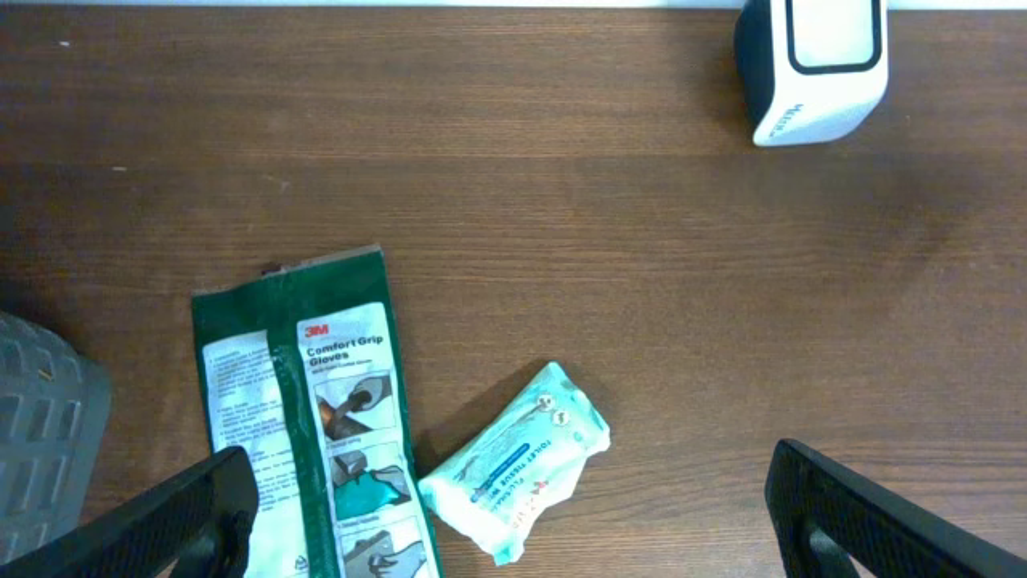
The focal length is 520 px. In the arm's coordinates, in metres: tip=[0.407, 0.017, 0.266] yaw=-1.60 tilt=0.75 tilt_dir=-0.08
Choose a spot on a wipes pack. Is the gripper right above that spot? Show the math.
Wipes pack: pixel (511, 474)
Where the gripper would land: (495, 453)
Gap right in the image ≈ 0.009 m
Gap up in the image ≈ -0.012 m
Image right, in the arm's axes = (cos(yaw), sin(yaw)) = (cos(-1.60), sin(-1.60)) = (-0.029, -1.000)
Image up, in the arm's axes = (-sin(yaw), cos(yaw)) = (1.000, -0.029)
Move = gap right × image right + gap up × image up = 0.009 × (-0.029, -1.000) + (-0.012) × (1.000, -0.029) = (-0.012, -0.009) m
New position = tip + move = (0.407, 0.017) + (-0.012, -0.009) = (0.395, 0.008) m
Length of the move = √((-0.012)² + (-0.009)²) = 0.015 m
Lined up (within 0.02 m)? 0.015 < 0.02, so yes
